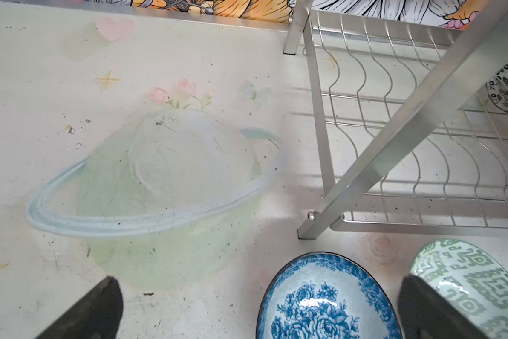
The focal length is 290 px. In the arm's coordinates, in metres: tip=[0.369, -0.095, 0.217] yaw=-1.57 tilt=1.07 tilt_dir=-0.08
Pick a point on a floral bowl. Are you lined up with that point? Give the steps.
Floral bowl: at (328, 330)
Going straight down, the gripper lands at: (226, 327)
Error right in the picture ~ 0.093 m
Error up in the picture ~ -0.003 m
Picture right, in the arm's axes = (cos(yaw), sin(yaw)) = (cos(-1.57), sin(-1.57)) = (0.001, -1.000)
Picture up, in the arm's axes = (-sin(yaw), cos(yaw)) = (1.000, 0.001)
Move = error right * picture right + error up * picture up = 0.093 * (0.001, -1.000) + (-0.003) * (1.000, 0.001) = (-0.003, -0.093) m
Goal = tip + move = (0.369, -0.095) + (-0.003, -0.093) = (0.366, -0.188) m
Distance to move = sqrt((-0.003)**2 + (-0.093)**2) = 0.093 m
Lined up (within 0.02 m)? 0.093 >= 0.02, so no
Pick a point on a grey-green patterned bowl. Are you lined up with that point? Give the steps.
Grey-green patterned bowl: at (467, 276)
Going straight down, the gripper lands at: (226, 327)
Error right in the picture ~ 0.239 m
Error up in the picture ~ 0.038 m
Picture right, in the arm's axes = (cos(yaw), sin(yaw)) = (cos(-1.57), sin(-1.57)) = (0.001, -1.000)
Picture up, in the arm's axes = (-sin(yaw), cos(yaw)) = (1.000, 0.001)
Move = error right * picture right + error up * picture up = 0.239 * (0.001, -1.000) + 0.038 * (1.000, 0.001) = (0.038, -0.239) m
Goal = tip + move = (0.369, -0.095) + (0.038, -0.239) = (0.407, -0.334) m
Distance to move = sqrt(0.038**2 + (-0.239)**2) = 0.242 m
Lined up (within 0.02 m)? 0.242 >= 0.02, so no
